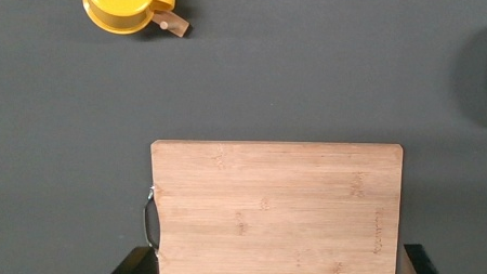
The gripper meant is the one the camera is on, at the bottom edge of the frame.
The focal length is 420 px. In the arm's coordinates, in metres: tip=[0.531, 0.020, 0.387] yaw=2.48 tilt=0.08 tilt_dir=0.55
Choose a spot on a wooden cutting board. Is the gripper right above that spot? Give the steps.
Wooden cutting board: pixel (272, 223)
Where the gripper would land: (308, 111)
Offset right in the picture ≈ -0.052 m
Offset up in the picture ≈ -0.152 m
Picture right, in the arm's axes = (cos(yaw), sin(yaw)) = (cos(2.48), sin(2.48)) = (-0.789, 0.614)
Picture up, in the arm's axes = (-sin(yaw), cos(yaw)) = (-0.614, -0.789)
Move = offset right × picture right + offset up × picture up = -0.052 × (-0.789, 0.614) + (-0.152) × (-0.614, -0.789) = (0.134, 0.088) m
Goal = tip + move = (0.531, 0.020) + (0.134, 0.088) = (0.665, 0.108) m
Distance to move = √(0.134² + 0.088²) = 0.160 m
Lined up (within 0.02 m)? 0.160 ≥ 0.02, so no
